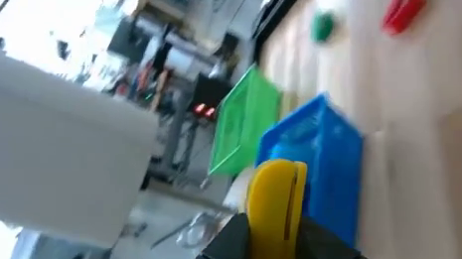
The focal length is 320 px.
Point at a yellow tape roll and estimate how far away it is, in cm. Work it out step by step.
Location: (275, 221)
Endpoints: (248, 221), (298, 228)
Span in the image = √((298 - 248)² + (228 - 221)²) = 50 px
Physical span ≈ 1.4 cm
Distance = focal length × physical span / span in the image = 320 × 1.4 / 50 = 9.0 cm
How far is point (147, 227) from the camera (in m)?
3.29
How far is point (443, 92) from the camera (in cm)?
24.5
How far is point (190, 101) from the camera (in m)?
3.34
